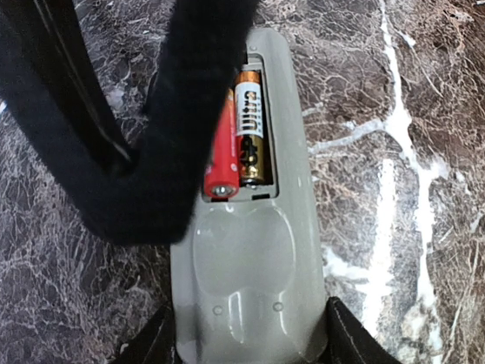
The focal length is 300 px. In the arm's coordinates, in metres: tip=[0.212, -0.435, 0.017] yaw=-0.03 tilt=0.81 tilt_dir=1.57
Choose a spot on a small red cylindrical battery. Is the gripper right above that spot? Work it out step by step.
Small red cylindrical battery: pixel (222, 174)
Where the gripper would land: (252, 314)
Offset right in the picture: about -0.007 m
Offset up in the picture: about 0.045 m
Picture right, in the arm's axes = (cos(yaw), sin(yaw)) = (cos(-0.03), sin(-0.03)) = (1.000, -0.030)
Picture up, in the arm's axes = (-sin(yaw), cos(yaw)) = (0.030, 1.000)
Move = offset right * picture right + offset up * picture up = -0.007 * (1.000, -0.030) + 0.045 * (0.030, 1.000) = (-0.006, 0.045) m
Target = tip + move = (0.212, -0.435) + (-0.006, 0.045) = (0.206, -0.390) m
Distance to move = sqrt((-0.006)^2 + 0.045^2) = 0.045 m
Lined up (within 0.02 m)? 0.045 >= 0.02, so no
